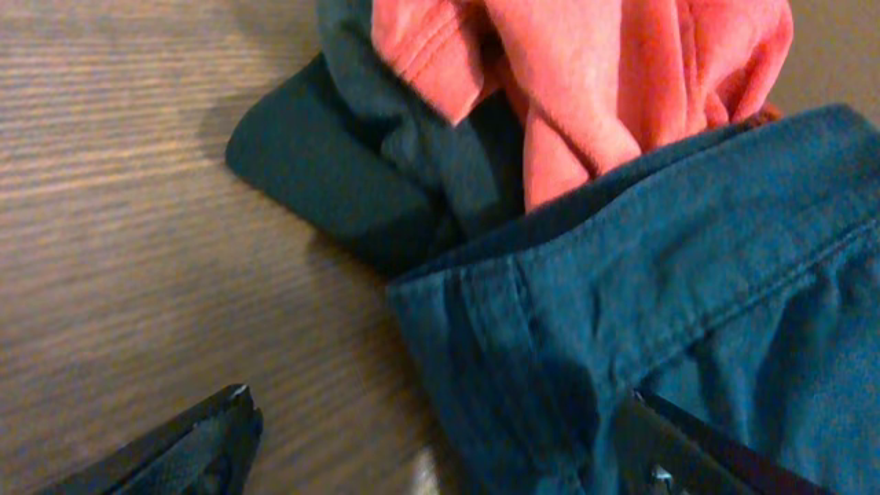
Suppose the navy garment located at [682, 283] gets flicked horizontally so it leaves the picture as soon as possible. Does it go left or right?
right

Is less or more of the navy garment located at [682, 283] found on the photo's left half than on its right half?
less

